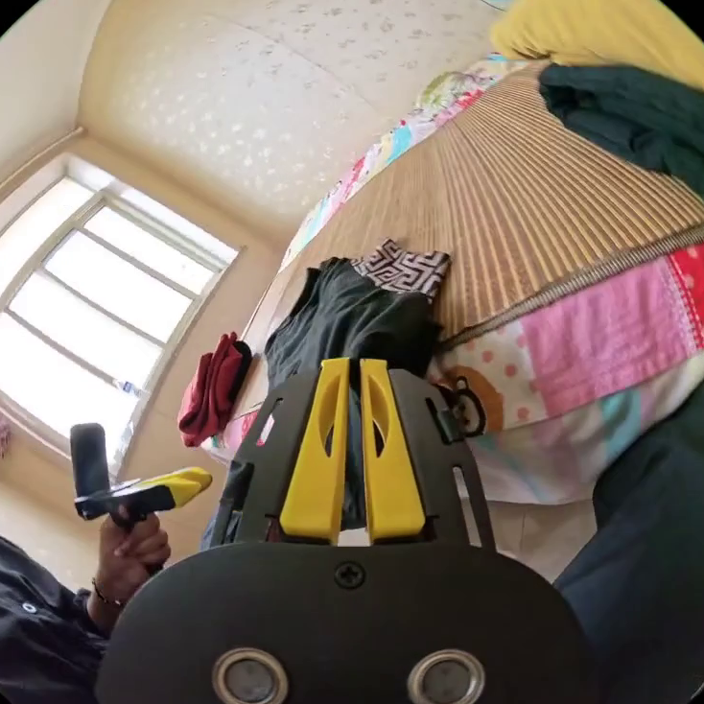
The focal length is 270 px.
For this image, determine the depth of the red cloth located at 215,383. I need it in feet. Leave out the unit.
2.5
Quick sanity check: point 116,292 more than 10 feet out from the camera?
no
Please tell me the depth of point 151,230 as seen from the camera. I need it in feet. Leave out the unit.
5.7
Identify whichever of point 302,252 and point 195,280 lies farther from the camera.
point 195,280
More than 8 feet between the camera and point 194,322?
no
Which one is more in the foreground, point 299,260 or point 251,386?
point 251,386
